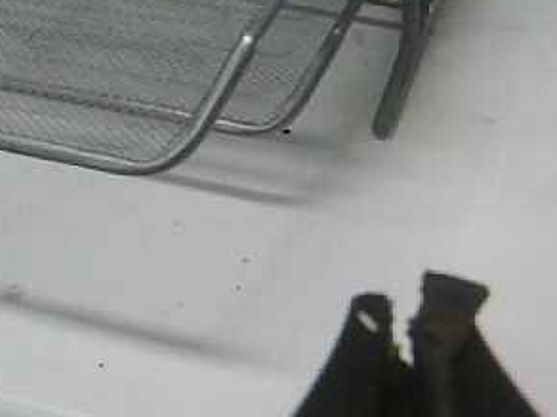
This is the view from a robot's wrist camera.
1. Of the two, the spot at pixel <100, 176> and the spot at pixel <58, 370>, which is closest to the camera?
The spot at pixel <58, 370>
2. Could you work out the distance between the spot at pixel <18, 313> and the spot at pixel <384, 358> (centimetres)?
34.5 cm
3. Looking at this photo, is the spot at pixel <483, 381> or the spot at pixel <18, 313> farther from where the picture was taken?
The spot at pixel <18, 313>
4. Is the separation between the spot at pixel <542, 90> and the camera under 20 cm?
Nope
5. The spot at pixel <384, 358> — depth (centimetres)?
9.6 cm
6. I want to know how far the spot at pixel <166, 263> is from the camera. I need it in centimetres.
42.6 cm
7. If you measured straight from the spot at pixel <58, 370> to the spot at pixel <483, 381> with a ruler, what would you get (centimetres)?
32.8 cm
